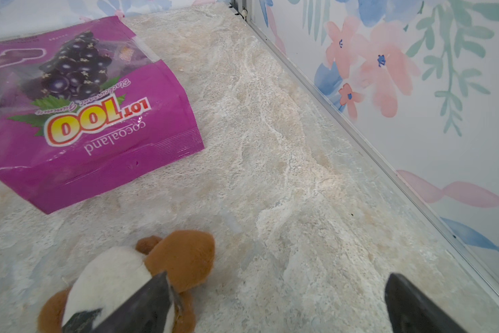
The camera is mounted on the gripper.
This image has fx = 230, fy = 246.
**Question:** Should the TCP slide left or right to align with the plush keychain? Format: JSON
**Answer:** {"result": "left"}

**Question:** How far does the purple candy bag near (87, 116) sit to either side of the jaws, in millimeters? No need to be exact. Format: JSON Count right as positive.
**Answer:** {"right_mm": -154}

**Question:** Compute the distance along the gripper's forward axis from the finger tips to the plush keychain. Measure in millimeters. No need to be exact. Format: JSON
**Answer:** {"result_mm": 37}

**Question:** Along the approach direction, how far is the purple candy bag past the fingertips, in millimeters? No need to be exact. Format: JSON
**Answer:** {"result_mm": 108}

